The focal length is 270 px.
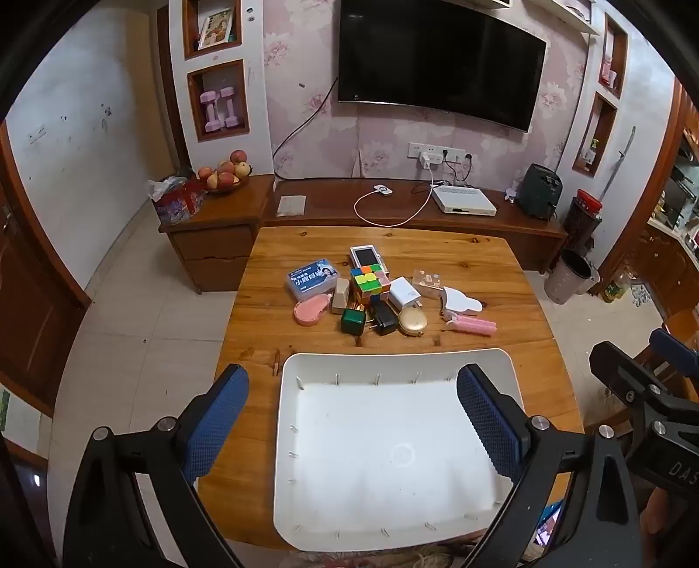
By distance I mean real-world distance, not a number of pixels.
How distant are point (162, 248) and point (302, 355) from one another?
1.85m

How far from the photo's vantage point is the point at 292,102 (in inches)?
40.70

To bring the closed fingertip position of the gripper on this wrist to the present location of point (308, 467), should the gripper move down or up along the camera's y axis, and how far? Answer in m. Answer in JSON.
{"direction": "down", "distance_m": 0.198}

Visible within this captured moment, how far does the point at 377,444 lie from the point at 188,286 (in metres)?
1.44

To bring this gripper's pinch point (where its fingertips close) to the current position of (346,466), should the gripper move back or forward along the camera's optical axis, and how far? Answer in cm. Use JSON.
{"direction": "forward", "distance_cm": 17.4}

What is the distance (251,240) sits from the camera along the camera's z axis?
106.2 centimetres

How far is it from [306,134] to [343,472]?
1390 millimetres

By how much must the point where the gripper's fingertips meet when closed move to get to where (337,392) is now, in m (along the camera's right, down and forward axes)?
(-0.020, 0.111, 0.245)

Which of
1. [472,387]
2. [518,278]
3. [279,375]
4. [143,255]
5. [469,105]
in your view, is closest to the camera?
[472,387]

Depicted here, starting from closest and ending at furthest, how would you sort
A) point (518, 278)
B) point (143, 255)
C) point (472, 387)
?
point (472, 387)
point (518, 278)
point (143, 255)

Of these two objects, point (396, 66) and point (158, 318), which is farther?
point (158, 318)

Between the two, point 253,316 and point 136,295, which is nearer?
point 253,316

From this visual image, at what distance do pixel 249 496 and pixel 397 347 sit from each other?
0.33 m

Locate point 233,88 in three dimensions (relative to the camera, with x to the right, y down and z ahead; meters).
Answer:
(-0.553, -0.961, 0.886)

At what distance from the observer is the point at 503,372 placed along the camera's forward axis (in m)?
0.33

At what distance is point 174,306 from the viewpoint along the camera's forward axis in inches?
49.56

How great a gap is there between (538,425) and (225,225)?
1.13 metres

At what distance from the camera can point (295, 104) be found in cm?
104.5

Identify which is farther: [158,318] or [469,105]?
[158,318]

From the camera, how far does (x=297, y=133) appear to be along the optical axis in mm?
1173

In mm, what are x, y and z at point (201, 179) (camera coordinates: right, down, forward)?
(-690, -526, 1014)

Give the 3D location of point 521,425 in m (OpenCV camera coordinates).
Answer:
(0.055, 0.043, 0.066)

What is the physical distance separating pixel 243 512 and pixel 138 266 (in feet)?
6.22

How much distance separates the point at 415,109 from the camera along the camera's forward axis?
1089 millimetres

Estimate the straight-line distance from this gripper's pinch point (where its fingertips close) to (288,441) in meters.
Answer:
0.23

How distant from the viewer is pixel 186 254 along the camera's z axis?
1.08 metres

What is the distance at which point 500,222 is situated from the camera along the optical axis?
1.22 metres
